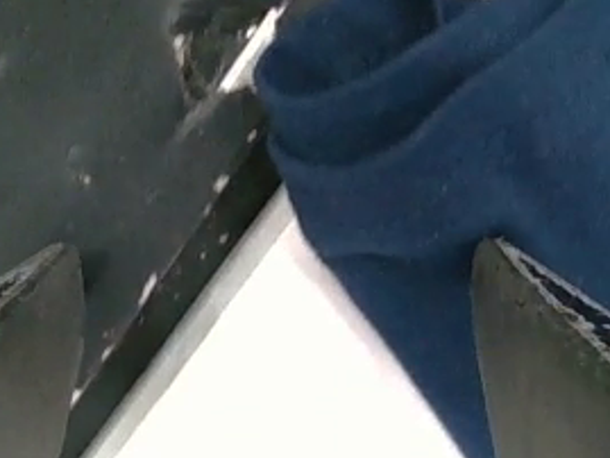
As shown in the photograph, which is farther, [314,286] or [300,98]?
[314,286]

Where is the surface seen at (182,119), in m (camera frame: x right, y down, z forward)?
(-0.020, -0.018, 0.145)

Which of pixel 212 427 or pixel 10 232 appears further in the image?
pixel 212 427

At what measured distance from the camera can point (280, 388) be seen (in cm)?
16.7

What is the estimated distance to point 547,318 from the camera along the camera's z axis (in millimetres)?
110

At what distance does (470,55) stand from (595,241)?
4.3cm

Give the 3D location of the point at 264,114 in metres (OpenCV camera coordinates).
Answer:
(-0.007, -0.019, 0.148)

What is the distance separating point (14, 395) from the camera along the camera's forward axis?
0.362ft

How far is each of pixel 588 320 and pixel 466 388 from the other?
0.057 meters

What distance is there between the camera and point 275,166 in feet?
0.481

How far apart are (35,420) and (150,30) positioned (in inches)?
2.39

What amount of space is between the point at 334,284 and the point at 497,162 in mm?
37

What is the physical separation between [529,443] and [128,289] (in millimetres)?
72

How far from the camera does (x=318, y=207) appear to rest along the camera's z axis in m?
0.147

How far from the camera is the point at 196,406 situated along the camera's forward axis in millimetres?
165

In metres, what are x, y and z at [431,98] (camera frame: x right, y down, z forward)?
(0.020, -0.021, 0.140)

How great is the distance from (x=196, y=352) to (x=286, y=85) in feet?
0.168

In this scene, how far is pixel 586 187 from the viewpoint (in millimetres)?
153

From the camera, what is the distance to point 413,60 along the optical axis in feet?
0.451

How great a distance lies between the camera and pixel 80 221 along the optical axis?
5.81 inches
